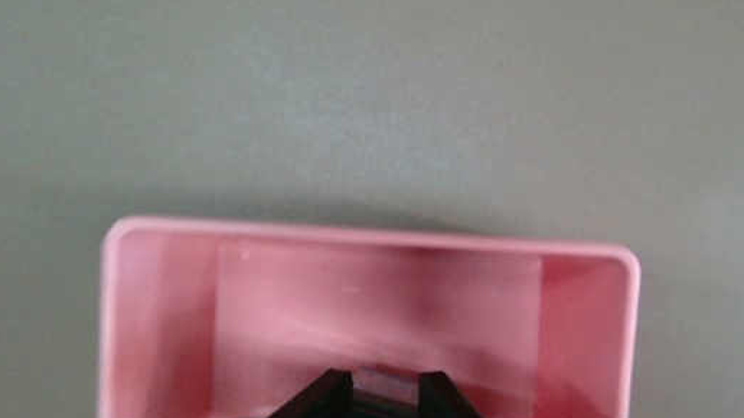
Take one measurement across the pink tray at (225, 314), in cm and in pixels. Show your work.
Actual size: about 14.5 cm
Opposite edges: (101, 329), (632, 354)
Apparent size = sqrt((632 - 101)^2 + (354 - 329)^2) = 532 px
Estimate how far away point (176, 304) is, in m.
0.181
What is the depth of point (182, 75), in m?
0.213
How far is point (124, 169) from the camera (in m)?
0.213
